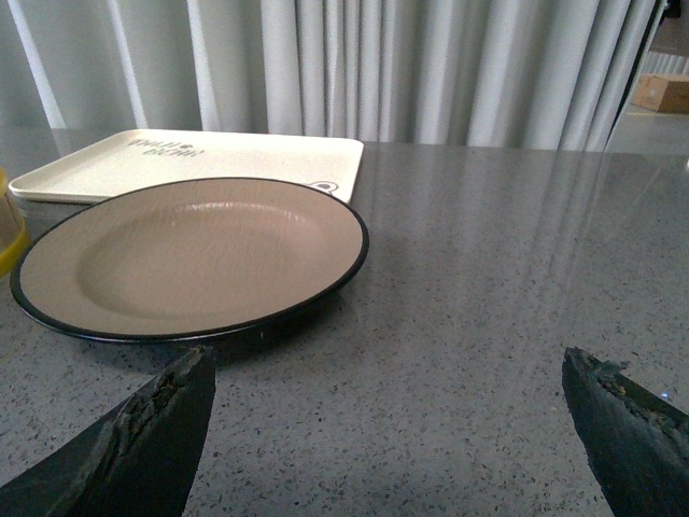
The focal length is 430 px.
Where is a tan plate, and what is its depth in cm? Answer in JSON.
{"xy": [199, 259], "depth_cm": 32.6}
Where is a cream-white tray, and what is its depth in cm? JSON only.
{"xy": [137, 158], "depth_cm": 60.7}
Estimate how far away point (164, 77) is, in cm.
69.5
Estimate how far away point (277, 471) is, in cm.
19.6
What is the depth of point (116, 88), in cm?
72.8
